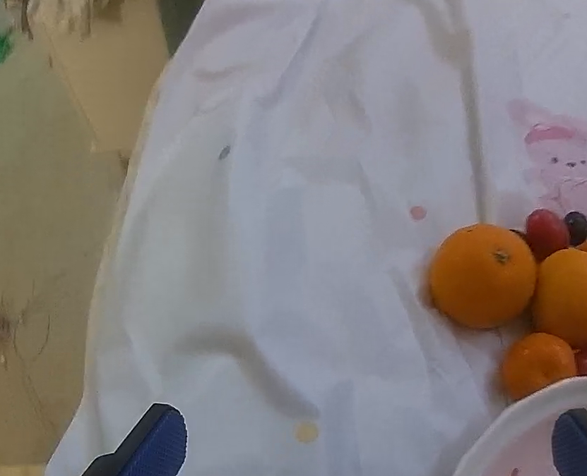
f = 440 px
Question: What distance is the point at x=519, y=32 from the camera at?
Answer: It's about 42.5 centimetres away.

Question: Is the point at x=46, y=137 less than 60 centimetres out from the lens?
Answer: No.

Question: If you stretched a string from the point at x=375, y=240 straight to the point at x=420, y=282, how long would it be?
Answer: Around 3.9 centimetres, point to point.

Question: From this vantage point, how far off is the point at x=375, y=240?
Answer: Roughly 26.9 centimetres from the viewpoint.

